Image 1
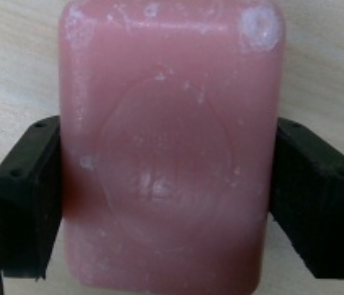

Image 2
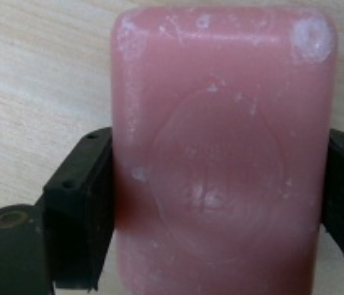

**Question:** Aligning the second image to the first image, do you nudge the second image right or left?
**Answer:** Left.

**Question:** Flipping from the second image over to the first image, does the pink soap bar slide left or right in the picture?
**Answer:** Left.

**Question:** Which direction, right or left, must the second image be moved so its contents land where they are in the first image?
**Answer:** Left.

